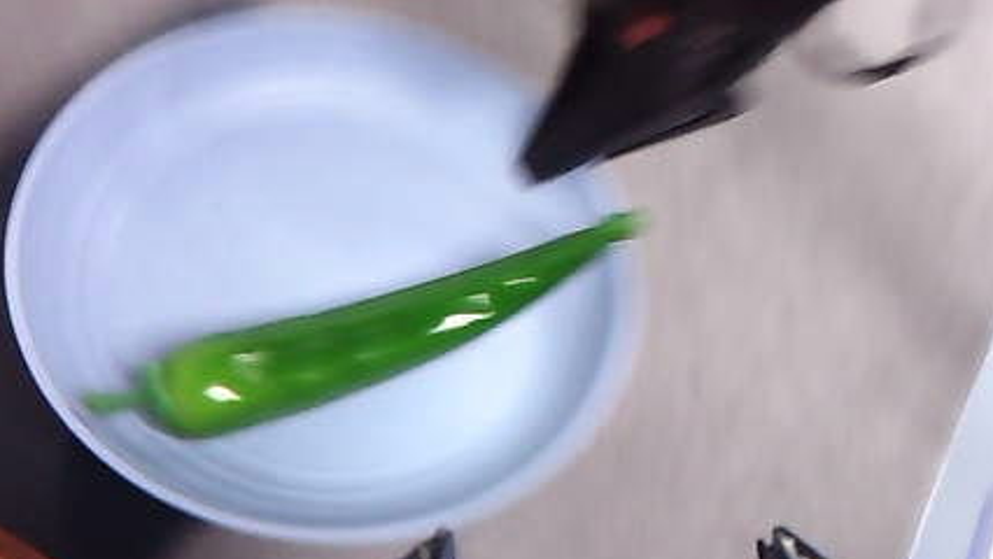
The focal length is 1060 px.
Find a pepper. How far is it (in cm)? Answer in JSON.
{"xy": [306, 376], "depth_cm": 39.2}
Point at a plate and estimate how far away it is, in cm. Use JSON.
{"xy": [166, 222], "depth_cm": 43.0}
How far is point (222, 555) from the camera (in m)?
0.390
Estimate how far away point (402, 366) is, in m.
0.418
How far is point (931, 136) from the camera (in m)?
0.648
